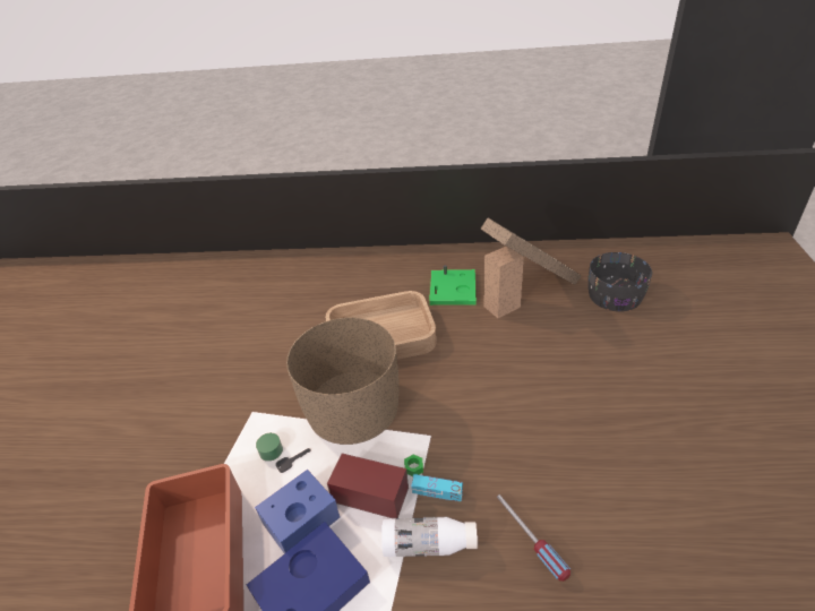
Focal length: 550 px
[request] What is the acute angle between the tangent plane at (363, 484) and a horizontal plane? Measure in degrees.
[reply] 0°
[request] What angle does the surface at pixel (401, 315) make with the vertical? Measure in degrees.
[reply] 90°
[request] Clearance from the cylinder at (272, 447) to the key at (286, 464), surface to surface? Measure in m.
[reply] 0.007 meters
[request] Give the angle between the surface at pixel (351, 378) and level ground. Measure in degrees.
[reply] 1°
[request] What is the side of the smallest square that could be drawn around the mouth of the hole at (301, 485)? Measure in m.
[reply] 0.014 meters
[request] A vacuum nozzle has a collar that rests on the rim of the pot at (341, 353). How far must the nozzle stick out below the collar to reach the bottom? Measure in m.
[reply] 0.114 meters
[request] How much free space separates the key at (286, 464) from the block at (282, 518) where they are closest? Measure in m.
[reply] 0.048 meters
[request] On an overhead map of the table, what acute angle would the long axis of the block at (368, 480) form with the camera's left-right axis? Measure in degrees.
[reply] 18°
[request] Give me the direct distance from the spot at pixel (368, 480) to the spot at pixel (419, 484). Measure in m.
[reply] 0.070 meters
